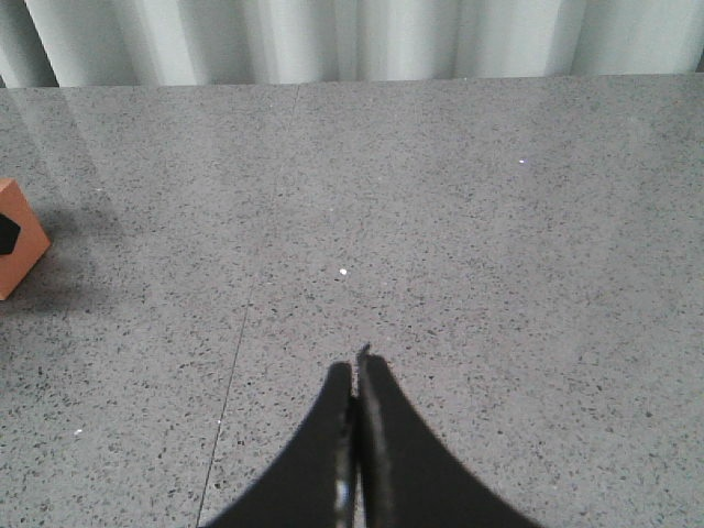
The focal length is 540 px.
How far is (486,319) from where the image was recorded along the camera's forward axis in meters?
0.35

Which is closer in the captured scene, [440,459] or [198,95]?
[440,459]

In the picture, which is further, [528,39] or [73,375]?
[528,39]

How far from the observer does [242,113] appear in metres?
0.57

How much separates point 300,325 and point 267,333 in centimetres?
2.2

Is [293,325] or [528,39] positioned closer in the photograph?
[293,325]

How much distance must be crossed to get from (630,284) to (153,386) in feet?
1.04

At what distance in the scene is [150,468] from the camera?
0.29m

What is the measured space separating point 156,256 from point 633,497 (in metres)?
0.34

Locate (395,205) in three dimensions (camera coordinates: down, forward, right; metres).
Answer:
(-0.038, 0.444, 0.039)

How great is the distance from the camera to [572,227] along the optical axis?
417 millimetres

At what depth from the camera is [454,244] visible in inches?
16.00

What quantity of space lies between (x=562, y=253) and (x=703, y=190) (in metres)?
0.15

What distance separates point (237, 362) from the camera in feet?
1.09

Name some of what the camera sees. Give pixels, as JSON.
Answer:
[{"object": "orange cube", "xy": [17, 235]}]

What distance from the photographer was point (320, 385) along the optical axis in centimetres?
31.9

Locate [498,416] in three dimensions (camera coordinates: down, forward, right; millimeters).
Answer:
(91, 301, 83)

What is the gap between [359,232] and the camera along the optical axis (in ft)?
1.38
